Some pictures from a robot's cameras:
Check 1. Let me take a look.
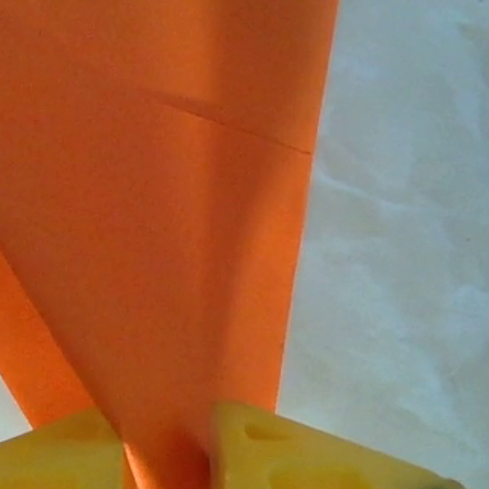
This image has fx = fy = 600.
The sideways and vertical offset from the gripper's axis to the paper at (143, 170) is 0.006 m to the left and 0.031 m up.
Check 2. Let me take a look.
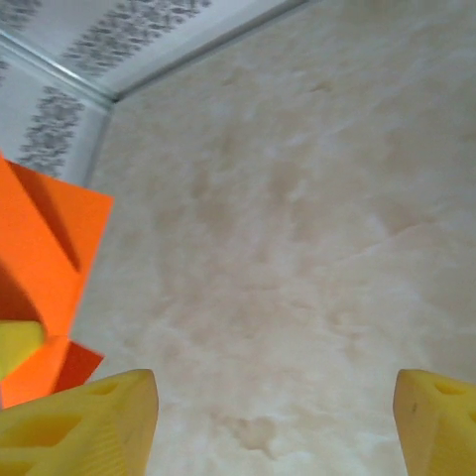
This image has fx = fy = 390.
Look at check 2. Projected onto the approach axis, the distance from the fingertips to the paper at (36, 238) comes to 0.150 m.
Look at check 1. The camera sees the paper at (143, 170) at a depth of 0.109 m.
